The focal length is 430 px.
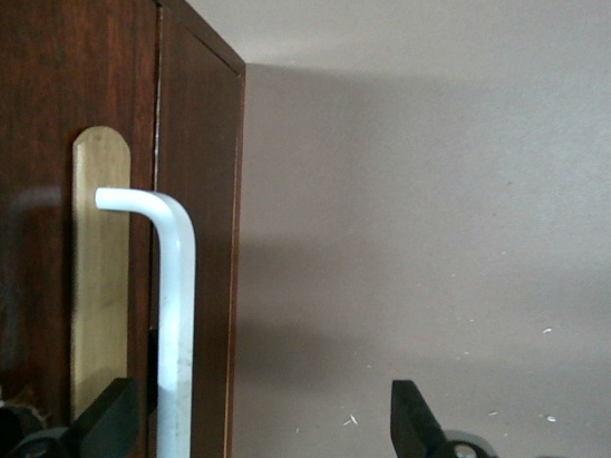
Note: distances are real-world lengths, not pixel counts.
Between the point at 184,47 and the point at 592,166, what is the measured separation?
0.233 m

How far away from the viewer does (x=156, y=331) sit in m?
0.184

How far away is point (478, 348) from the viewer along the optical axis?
269mm

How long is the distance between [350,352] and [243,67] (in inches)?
7.98

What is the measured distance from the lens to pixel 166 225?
0.137 m

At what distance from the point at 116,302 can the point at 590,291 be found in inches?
10.10

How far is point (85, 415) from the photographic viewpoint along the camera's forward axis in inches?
4.65

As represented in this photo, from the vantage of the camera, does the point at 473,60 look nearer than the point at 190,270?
No

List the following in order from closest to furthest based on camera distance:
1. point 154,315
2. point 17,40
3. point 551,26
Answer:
point 17,40
point 154,315
point 551,26

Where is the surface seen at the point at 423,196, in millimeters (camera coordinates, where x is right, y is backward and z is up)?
(73, -273, 20)

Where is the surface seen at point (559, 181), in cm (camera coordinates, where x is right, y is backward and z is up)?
(14.8, -25.7, 2.8)

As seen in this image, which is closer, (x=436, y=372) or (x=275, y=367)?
(x=436, y=372)

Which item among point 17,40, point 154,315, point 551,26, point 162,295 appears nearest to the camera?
point 17,40

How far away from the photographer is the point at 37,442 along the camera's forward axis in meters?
0.102

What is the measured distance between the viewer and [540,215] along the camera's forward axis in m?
0.259

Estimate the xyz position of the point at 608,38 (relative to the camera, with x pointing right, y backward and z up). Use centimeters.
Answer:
(17.0, -24.9, 10.7)

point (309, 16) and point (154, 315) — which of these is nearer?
point (154, 315)

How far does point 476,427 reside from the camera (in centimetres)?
27.1

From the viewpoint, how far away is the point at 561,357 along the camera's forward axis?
0.260 metres

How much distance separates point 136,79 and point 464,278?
0.698ft

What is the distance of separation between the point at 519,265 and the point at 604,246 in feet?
0.154

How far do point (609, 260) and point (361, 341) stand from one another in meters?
0.153

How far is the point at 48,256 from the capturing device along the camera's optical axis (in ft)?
0.407
